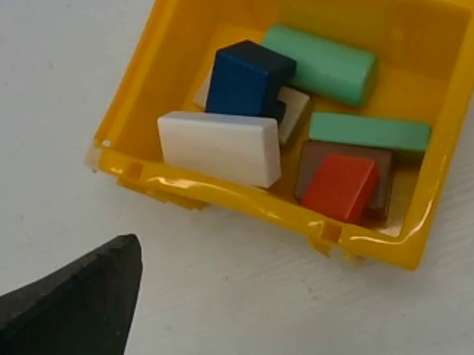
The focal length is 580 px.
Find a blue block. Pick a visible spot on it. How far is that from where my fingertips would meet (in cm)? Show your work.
Where the fingertips would meet: at (315, 237), depth ≈ 14.9 cm
Blue block: at (248, 79), depth ≈ 25.9 cm
Ahead = object depth - fingertip depth = 25.9 - 14.9 = 11.0 cm
Right of the fingertips ≈ -3.1 cm
Down from the fingertips ≈ -5.8 cm
Straight-line distance = √(ahead² + right² + down²) = √(11.0² + (-3.1)² + (-5.8)²) = 12.8 cm
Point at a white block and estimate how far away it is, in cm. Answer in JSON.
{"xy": [222, 148], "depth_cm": 25.6}
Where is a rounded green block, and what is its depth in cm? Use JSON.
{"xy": [321, 60], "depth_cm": 28.3}
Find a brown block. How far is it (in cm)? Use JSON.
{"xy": [312, 162], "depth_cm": 26.6}
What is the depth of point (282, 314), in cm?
28.6
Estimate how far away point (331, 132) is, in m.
0.269
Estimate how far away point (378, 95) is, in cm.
30.2
